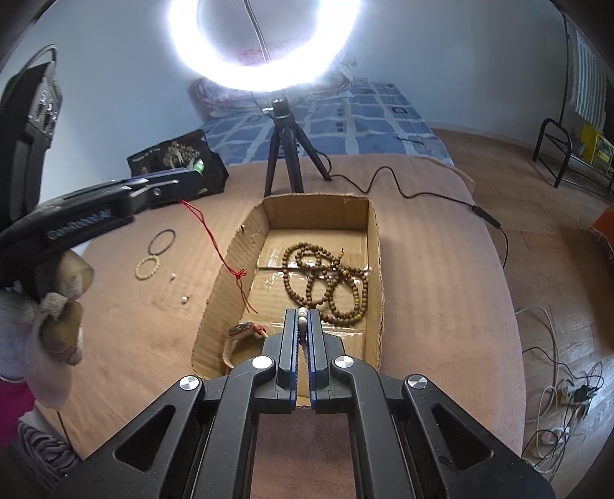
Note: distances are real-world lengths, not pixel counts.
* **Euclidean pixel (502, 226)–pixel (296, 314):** 39.7 inches
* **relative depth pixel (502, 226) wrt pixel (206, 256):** 12.5 inches
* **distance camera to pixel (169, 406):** 2.1 inches
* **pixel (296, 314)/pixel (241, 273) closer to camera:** pixel (296, 314)
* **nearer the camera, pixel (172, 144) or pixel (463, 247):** pixel (463, 247)
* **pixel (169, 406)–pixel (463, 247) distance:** 15.3 inches
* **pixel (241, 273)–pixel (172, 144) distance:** 13.5 inches
